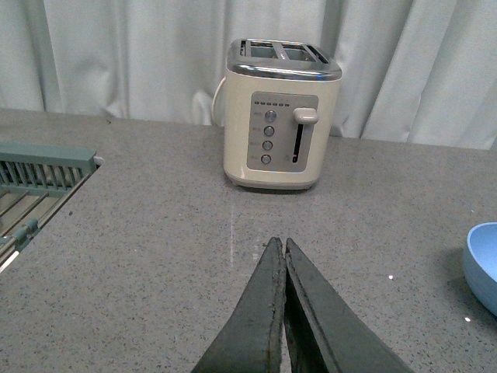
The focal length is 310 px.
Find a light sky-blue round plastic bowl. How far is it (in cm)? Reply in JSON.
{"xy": [484, 240], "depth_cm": 35.8}
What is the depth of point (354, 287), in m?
0.34
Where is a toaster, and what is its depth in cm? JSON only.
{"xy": [282, 83], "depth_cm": 38.0}
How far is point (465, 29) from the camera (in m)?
0.56
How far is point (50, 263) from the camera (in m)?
0.34
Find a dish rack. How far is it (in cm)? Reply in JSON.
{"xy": [40, 175], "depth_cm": 56.9}
